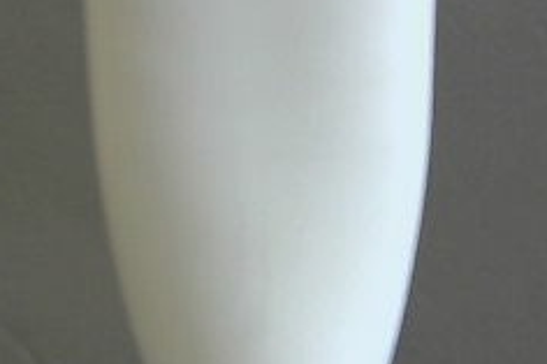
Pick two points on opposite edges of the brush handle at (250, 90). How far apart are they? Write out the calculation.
Real size ≈ 3.7 cm
Edges: (91, 90), (429, 90)
Size in pixels = 429 − 91 = 338 px
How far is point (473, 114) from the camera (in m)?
0.227
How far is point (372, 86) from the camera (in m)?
0.110
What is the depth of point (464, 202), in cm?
23.1
